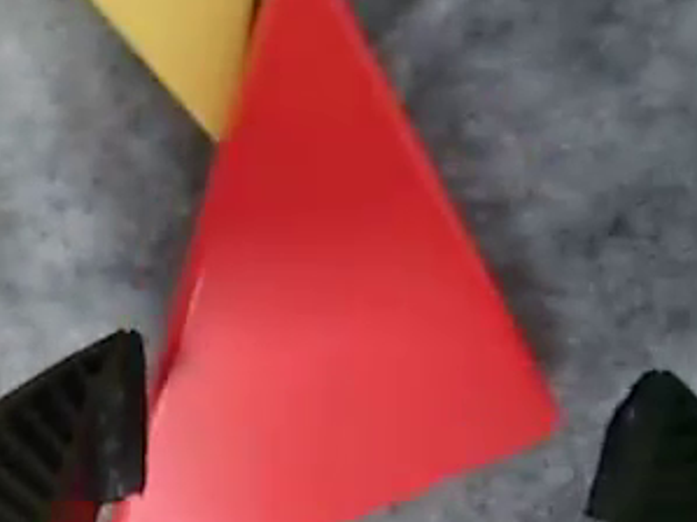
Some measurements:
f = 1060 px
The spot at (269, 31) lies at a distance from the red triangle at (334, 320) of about 3.5cm.
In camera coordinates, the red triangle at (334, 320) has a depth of 12.6cm.
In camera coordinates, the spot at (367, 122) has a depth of 11.6cm.
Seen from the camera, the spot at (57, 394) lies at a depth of 11.0cm.
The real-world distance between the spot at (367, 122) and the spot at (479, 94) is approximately 1.6cm.
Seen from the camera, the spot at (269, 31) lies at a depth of 11.1cm.
